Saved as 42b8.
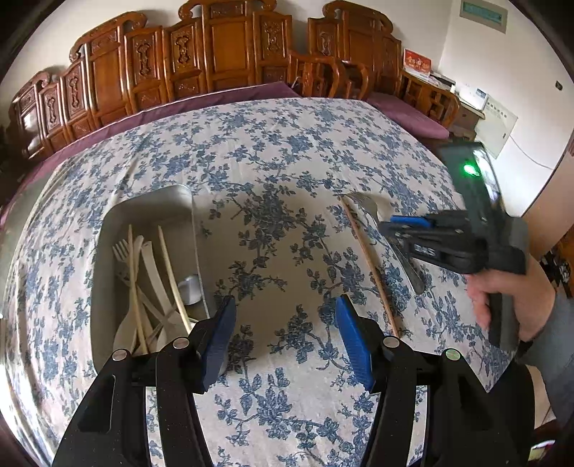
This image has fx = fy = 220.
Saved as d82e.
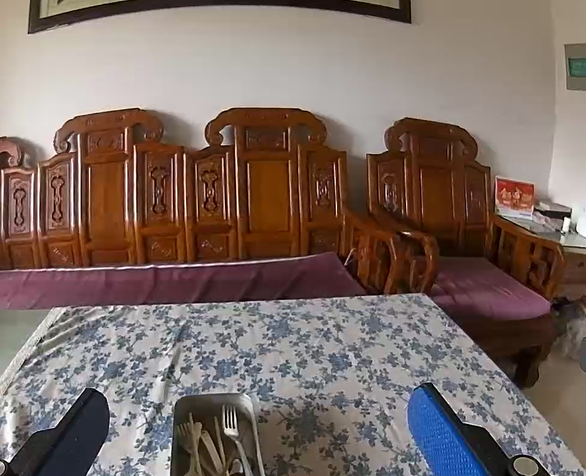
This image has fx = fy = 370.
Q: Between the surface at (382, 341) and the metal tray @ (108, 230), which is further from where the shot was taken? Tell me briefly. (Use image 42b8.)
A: I think the metal tray @ (108, 230).
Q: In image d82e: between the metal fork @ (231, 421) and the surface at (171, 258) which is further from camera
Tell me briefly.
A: The more distant is the surface at (171, 258).
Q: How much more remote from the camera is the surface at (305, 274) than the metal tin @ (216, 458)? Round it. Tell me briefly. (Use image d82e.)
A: By about 0.98 m.
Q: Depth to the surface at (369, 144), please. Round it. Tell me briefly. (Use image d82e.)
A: The camera is 1.70 m from the surface at (369, 144).
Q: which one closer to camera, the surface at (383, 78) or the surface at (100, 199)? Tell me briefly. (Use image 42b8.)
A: The surface at (100, 199) is nearer the lens.
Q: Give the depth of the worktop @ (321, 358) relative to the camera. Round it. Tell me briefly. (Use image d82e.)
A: It's roughly 0.74 m from the lens.
